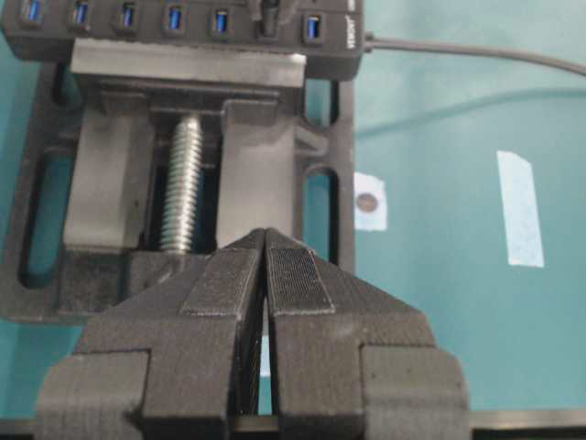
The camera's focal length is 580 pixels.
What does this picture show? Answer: A dark gripper reaches over a teal surface toward a black vise with a metal screw, with a black USB hub at the top of the view.
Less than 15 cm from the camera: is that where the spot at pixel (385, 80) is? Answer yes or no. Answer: no
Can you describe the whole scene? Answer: A black vise with a threaded metal screw and slotted sides rests on a teal surface, and a black hub with a row of blue USB ports sits at its far end with a cable running off to the right. To the right of the vise are two pale pieces of what looks like tape or paper, one with a round brownish spot on it. The dark fingers of a gripper come up from the bottom of the view, closed together.
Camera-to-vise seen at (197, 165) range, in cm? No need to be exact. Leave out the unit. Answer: 25
